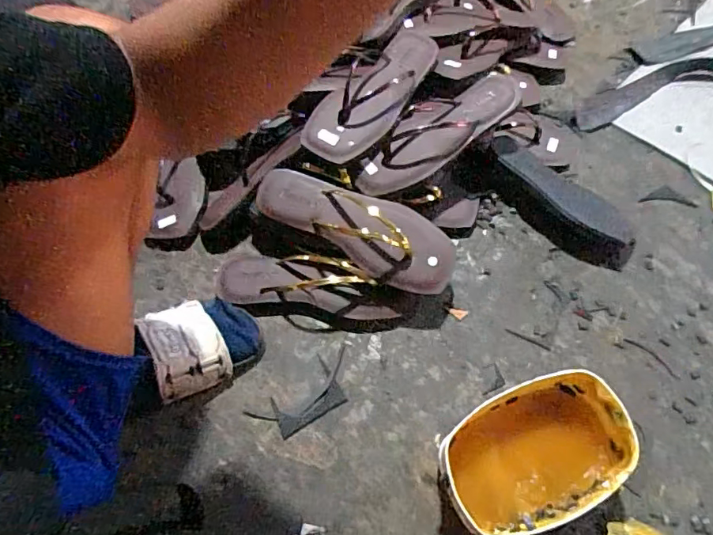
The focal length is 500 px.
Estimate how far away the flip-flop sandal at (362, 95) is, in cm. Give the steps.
Edges: (315, 156), (432, 39)
True size ≈ 22.6 cm
Size in pixels = sqrt((432 - 315)^2 + (156 - 39)^2) = 165 px
Depth = focal length * true size / size in pixels = 500 * 22.6 / 165 = 68.5 cm
